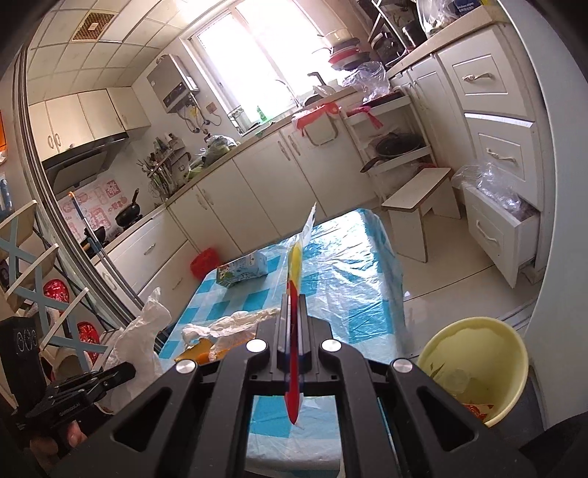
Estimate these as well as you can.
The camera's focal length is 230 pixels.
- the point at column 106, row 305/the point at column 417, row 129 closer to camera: the point at column 106, row 305
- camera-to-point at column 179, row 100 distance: 1506 mm
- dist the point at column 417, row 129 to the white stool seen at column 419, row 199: 545 mm
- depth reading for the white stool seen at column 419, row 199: 742 mm
